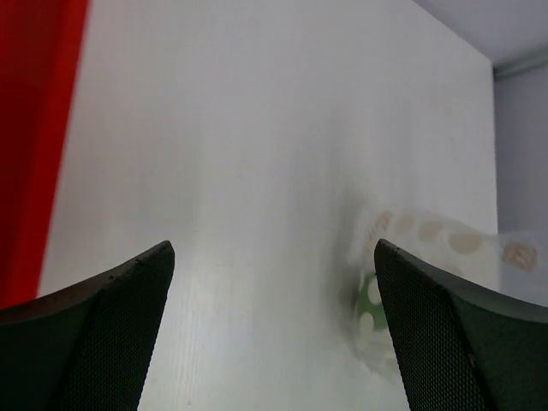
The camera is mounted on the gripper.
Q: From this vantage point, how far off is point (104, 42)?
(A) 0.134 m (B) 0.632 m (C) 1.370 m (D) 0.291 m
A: D
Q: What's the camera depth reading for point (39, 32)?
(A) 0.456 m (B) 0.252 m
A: B
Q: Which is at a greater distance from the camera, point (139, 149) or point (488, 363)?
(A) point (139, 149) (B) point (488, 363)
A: A
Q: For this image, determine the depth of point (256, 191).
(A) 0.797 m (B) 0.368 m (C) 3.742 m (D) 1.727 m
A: B
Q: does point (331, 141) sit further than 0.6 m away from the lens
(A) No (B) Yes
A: A
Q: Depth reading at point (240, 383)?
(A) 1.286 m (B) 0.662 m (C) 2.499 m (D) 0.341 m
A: D
